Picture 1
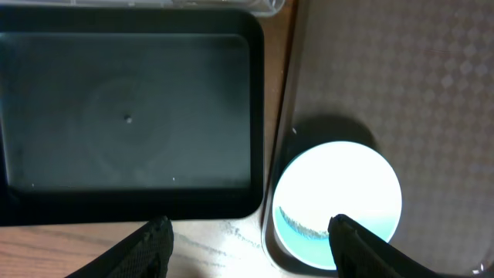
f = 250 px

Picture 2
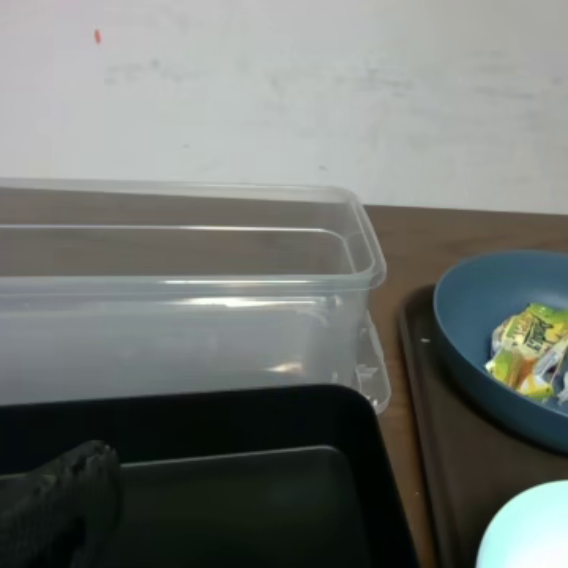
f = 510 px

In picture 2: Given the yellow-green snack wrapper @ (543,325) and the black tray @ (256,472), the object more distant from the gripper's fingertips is the yellow-green snack wrapper.
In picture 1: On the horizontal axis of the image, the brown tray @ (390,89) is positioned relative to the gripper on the right.
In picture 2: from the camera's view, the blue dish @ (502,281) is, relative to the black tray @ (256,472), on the right.
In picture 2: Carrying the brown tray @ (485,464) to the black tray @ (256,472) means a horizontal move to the left in the frame.
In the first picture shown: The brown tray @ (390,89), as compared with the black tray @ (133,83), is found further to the right in the image.
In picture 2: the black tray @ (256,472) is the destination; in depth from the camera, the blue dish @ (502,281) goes closer
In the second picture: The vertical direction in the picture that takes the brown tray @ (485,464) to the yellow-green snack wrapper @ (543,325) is up.
